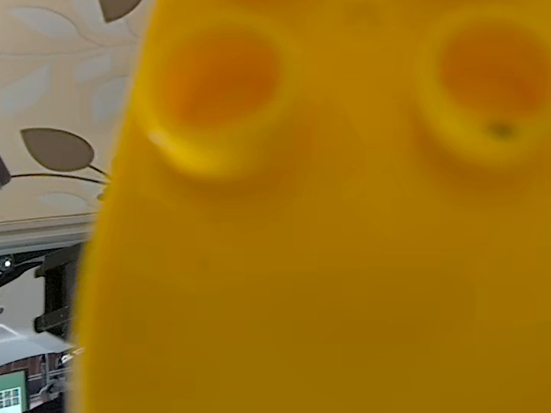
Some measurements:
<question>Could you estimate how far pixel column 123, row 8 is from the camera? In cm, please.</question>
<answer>Pixel column 123, row 8 sits about 62.2 cm away.</answer>
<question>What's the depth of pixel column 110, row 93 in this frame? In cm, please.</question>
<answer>Somewhere near 70.7 cm.</answer>
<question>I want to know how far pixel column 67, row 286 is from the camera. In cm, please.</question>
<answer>Looks like 51.7 cm.</answer>
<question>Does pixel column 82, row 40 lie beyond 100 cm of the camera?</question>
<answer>nope</answer>
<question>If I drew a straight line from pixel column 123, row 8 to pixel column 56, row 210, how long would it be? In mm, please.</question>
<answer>roughly 352 mm</answer>
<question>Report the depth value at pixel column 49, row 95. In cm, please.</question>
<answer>Pixel column 49, row 95 sits about 69.3 cm away.</answer>
